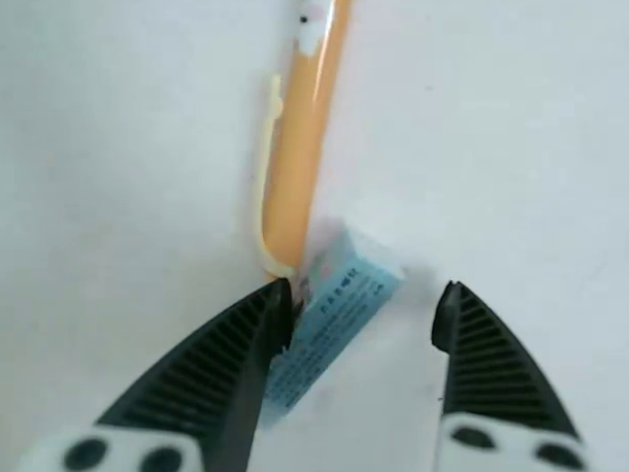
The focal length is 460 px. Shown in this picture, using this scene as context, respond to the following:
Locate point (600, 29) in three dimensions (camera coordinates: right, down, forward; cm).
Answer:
(7.6, -5.5, 12.3)

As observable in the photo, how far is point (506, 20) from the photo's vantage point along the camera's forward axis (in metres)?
0.123

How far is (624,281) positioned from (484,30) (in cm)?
8.9

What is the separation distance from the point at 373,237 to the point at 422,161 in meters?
0.027

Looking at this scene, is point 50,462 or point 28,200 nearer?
point 50,462

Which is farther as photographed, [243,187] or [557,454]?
[243,187]

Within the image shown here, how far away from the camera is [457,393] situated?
88 millimetres

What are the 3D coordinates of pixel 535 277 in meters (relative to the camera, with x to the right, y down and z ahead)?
(0.069, 0.013, 0.146)

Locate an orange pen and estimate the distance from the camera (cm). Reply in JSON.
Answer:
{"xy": [303, 130], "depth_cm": 13.0}

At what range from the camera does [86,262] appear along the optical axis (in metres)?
0.147

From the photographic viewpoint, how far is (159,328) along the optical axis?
153 millimetres

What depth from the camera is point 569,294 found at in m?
0.147

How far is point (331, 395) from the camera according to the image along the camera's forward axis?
16.0 cm

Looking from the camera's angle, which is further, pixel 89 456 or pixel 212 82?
pixel 212 82

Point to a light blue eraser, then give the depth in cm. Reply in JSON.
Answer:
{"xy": [331, 316], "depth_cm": 12.9}

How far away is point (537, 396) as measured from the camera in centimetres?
8.7

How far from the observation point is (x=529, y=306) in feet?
0.488

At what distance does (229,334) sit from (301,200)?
47mm

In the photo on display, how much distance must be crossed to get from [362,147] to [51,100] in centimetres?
8.9
